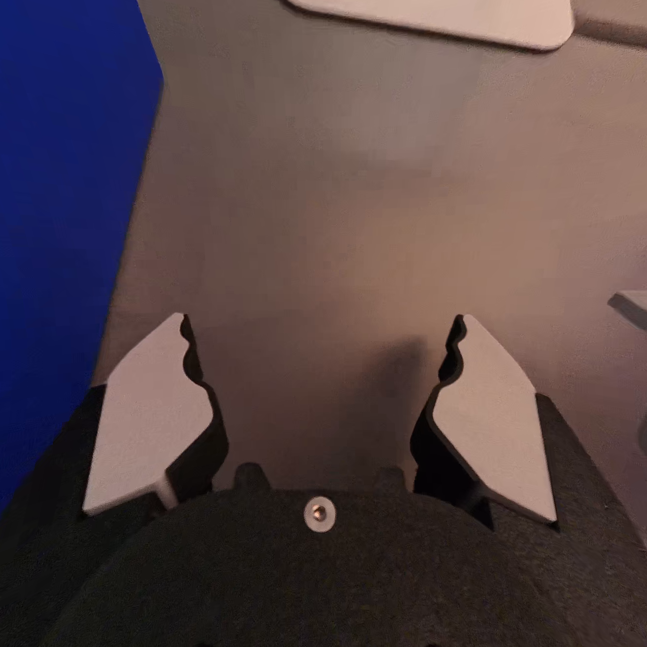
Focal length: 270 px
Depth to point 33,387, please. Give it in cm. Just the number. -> 10.3
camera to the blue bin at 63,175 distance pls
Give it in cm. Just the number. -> 10.4
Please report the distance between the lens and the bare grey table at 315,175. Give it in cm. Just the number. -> 16.9
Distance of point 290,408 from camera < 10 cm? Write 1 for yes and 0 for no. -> 0
